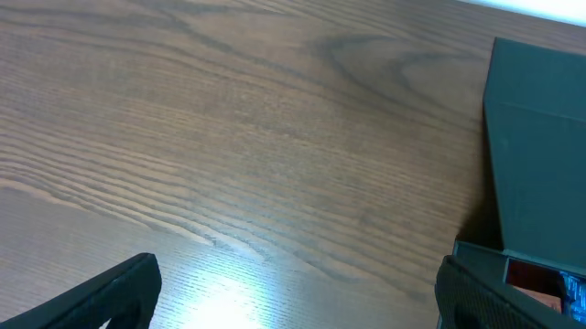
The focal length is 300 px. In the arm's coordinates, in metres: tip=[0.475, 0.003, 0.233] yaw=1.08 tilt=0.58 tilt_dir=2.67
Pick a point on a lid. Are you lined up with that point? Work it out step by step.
Lid: pixel (536, 83)
Going straight down, the gripper lands at: (297, 222)
Gap right in the image ≈ 0.275 m
Gap up in the image ≈ 0.160 m
Image right, in the arm's axes = (cos(yaw), sin(yaw)) = (cos(1.08), sin(1.08)) = (0.471, 0.882)
Image up, in the arm's axes = (-sin(yaw), cos(yaw)) = (-0.882, 0.471)
Move = gap right * image right + gap up * image up = 0.275 * (0.471, 0.882) + 0.160 * (-0.882, 0.471) = (-0.012, 0.318) m
Goal = tip + move = (0.475, 0.003) + (-0.012, 0.318) = (0.463, 0.321) m
Distance to move = sqrt((-0.012)^2 + 0.318^2) = 0.318 m
Lined up (within 0.02 m)? 0.318 >= 0.02, so no
